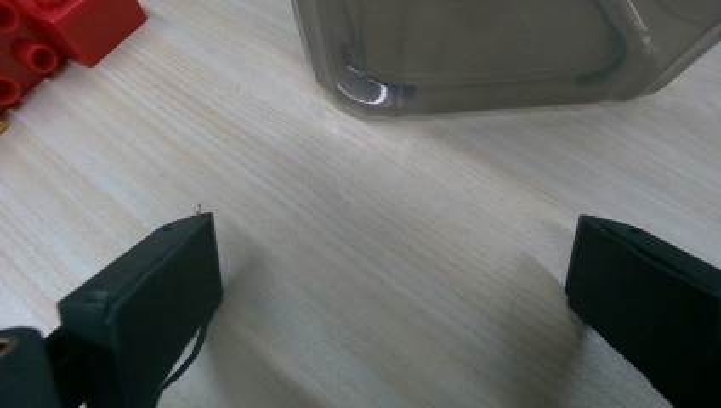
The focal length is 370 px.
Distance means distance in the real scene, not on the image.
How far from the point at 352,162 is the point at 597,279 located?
0.232 ft

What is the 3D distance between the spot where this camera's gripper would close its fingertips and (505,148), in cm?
4.5

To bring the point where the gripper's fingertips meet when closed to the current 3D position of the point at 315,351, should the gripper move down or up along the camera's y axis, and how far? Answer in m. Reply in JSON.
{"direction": "down", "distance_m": 0.029}

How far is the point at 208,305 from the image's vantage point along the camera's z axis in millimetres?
76

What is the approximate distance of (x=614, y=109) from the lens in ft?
0.413

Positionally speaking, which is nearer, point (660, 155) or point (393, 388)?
point (393, 388)

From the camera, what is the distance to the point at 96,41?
0.130m

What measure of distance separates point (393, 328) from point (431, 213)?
0.113 ft

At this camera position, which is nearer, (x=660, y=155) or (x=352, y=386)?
(x=352, y=386)

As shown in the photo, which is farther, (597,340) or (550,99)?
(550,99)

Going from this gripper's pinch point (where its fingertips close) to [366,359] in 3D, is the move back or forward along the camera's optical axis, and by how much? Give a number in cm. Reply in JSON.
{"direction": "back", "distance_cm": 2.3}

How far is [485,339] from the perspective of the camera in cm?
9.1

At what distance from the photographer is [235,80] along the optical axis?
13.1cm

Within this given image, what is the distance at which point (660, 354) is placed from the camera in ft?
0.212

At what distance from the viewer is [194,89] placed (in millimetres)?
129

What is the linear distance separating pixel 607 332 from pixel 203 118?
0.126 meters

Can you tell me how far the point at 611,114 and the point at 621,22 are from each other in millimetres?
45

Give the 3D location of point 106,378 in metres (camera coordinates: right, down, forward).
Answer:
(-0.036, 0.025, 0.051)

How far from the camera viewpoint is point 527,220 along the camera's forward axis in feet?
0.349

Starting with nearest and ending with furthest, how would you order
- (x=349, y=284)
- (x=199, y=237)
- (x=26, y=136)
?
1. (x=199, y=237)
2. (x=349, y=284)
3. (x=26, y=136)

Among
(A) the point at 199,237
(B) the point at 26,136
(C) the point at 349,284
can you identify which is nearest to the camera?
(A) the point at 199,237

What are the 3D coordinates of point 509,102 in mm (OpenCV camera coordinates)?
(51, -34, 125)

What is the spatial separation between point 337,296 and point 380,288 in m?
0.011

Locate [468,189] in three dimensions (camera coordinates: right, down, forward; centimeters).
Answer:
(3.3, -0.4, 11.1)

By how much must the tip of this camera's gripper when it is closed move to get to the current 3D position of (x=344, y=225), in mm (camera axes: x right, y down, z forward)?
(-13, 0, -7)

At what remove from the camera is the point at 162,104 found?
12.6 centimetres

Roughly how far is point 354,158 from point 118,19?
0.340 feet
